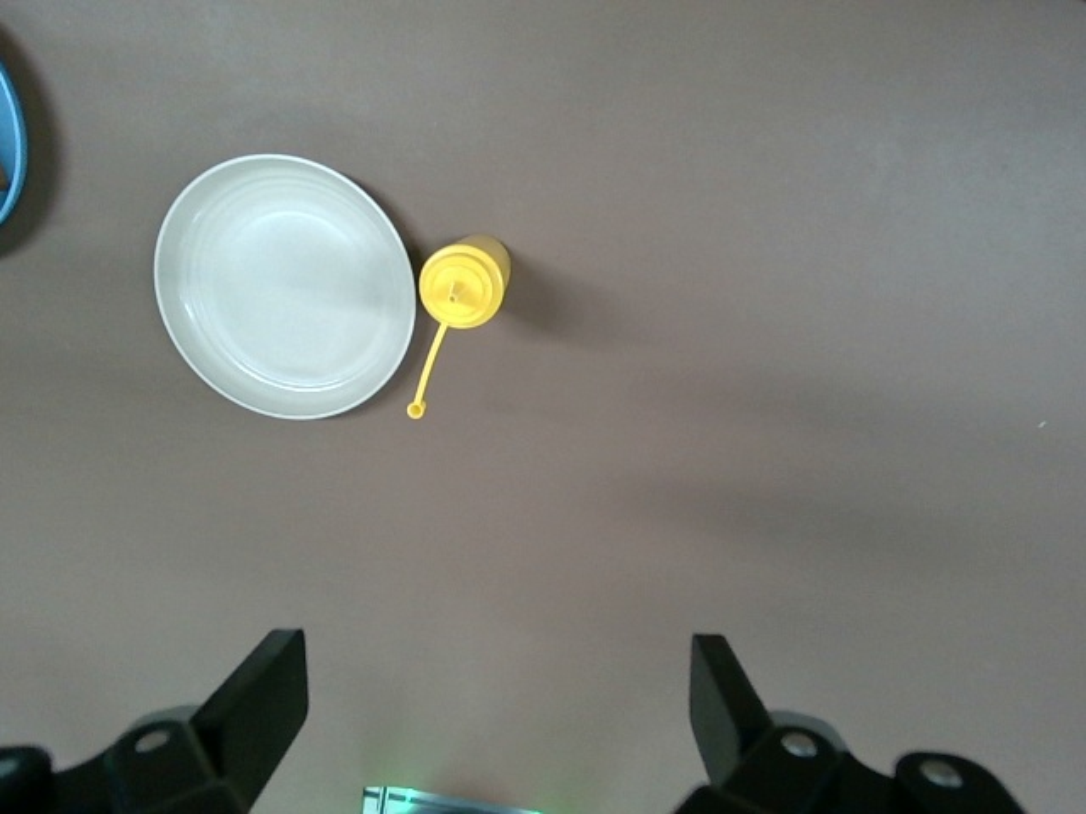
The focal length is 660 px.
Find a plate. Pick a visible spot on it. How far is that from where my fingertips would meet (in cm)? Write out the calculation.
Where the fingertips would meet: pixel (503, 648), depth: about 16.4 cm
Plate: pixel (284, 284), depth: about 50.8 cm
Forward = object depth - fingertip depth = 50.8 - 16.4 = 34.4 cm
Right of the fingertips: about -19.3 cm
Down from the fingertips: about -15.7 cm
Distance = sqrt(forward^2 + right^2 + down^2) = sqrt(34.4^2 + (-19.3)^2 + (-15.7)^2) = 42.5 cm
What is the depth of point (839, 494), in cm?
55.1
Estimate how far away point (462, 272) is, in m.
0.357
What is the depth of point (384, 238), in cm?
48.5
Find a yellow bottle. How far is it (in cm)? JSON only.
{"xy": [465, 275], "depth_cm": 35.8}
